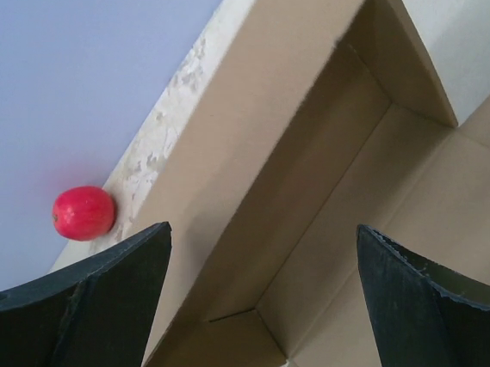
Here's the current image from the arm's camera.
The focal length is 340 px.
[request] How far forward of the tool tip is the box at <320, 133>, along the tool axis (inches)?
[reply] 4.0 inches
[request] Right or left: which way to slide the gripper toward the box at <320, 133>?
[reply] right
